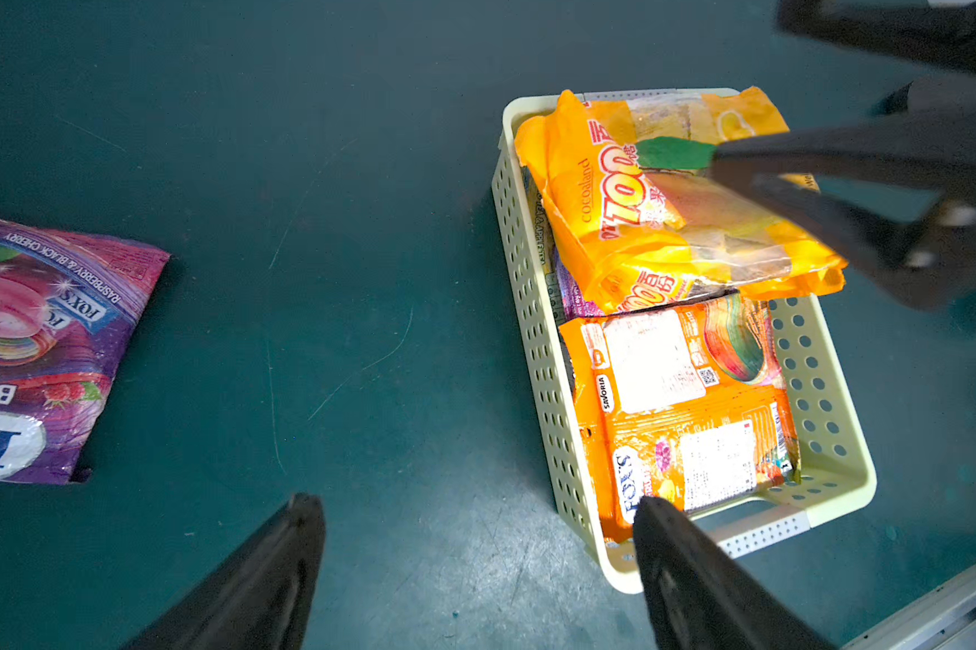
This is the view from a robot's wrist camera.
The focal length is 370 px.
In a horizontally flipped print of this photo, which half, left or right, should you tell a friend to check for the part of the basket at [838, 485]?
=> left
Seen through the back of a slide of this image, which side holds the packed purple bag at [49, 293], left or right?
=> right
